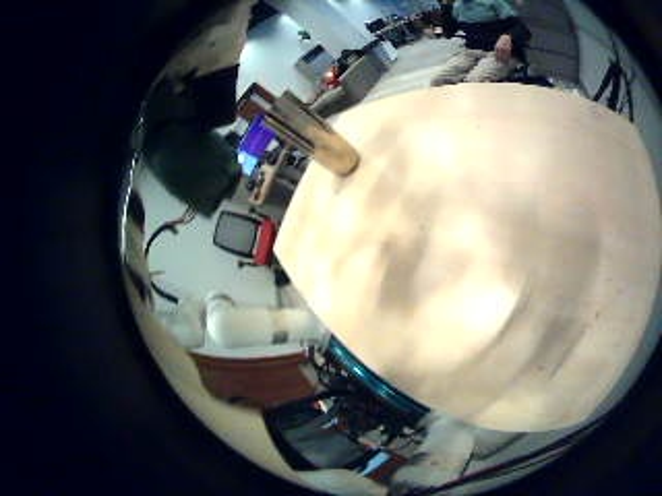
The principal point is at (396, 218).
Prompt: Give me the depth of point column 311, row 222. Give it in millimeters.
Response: 466 millimeters.

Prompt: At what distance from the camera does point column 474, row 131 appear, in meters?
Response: 0.287 meters.

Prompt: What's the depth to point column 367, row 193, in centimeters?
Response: 37.9 centimeters.

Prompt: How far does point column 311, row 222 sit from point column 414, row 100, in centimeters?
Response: 52.0 centimeters.

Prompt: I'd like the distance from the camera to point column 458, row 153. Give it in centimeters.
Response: 29.1 centimeters.

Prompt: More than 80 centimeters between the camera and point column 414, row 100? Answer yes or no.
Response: No.

